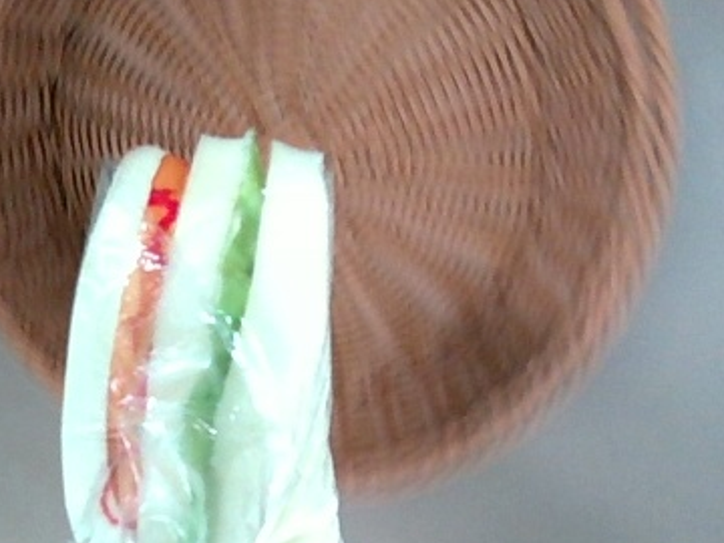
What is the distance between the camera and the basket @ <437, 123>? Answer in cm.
33.7

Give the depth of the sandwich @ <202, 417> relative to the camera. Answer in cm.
13.1

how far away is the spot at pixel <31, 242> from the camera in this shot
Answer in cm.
34.7

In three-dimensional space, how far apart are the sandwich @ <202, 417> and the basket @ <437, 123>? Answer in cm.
23.1

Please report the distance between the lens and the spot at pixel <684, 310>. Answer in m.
0.369

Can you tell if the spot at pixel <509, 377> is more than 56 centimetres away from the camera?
no

